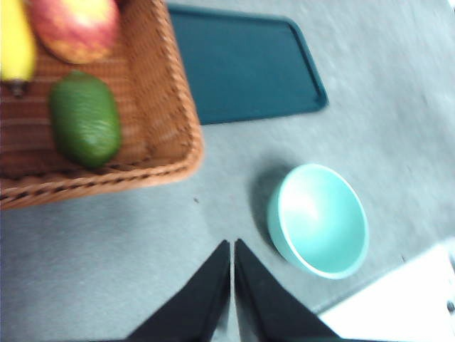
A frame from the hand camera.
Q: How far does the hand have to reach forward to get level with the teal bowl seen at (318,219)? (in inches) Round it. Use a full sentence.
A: To be level with the teal bowl seen at (318,219), the gripper must still advance 10 in.
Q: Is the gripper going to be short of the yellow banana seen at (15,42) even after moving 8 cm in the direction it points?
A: Yes.
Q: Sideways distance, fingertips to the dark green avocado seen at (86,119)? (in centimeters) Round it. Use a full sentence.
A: Centering the tool tip on the dark green avocado seen at (86,119) calls for a sideways translation of 11 cm to the left.
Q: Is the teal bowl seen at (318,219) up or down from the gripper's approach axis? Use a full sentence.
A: For pointing at the teal bowl seen at (318,219), the required vertical shift in gripper coordinates is down.
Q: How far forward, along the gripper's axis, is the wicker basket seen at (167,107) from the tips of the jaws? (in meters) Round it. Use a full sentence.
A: Measured along the approach axis, the fingertips are short of the wicker basket seen at (167,107) by 0.21 m.
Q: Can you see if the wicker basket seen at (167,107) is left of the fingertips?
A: Yes.
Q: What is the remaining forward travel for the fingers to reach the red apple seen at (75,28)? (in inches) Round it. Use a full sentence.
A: Ignoring sideways offset, the red apple seen at (75,28) is ahead of the fingertips along the gripper's axis by 7 in.
